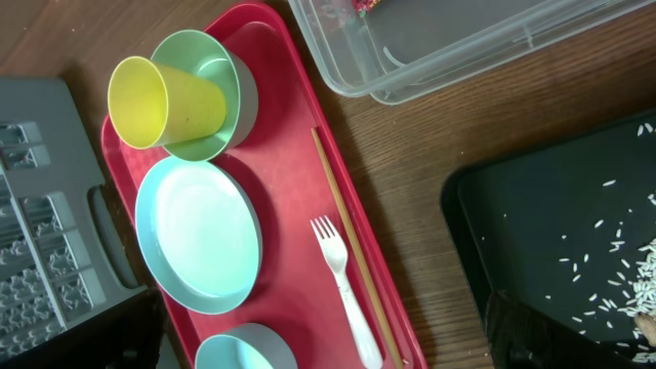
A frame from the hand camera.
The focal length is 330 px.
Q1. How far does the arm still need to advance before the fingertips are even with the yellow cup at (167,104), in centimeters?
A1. 19.2

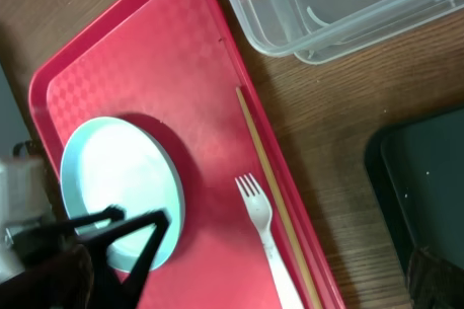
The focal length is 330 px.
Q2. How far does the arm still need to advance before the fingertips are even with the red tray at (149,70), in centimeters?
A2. 27.7

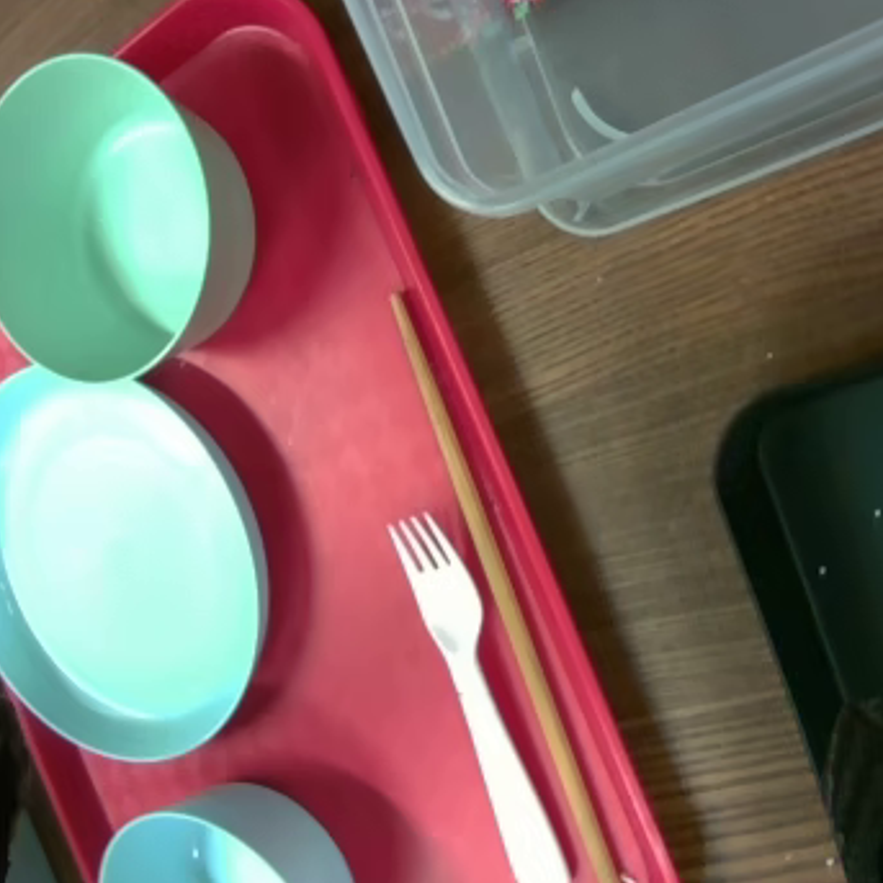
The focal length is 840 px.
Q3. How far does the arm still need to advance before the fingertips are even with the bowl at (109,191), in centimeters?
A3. 28.9

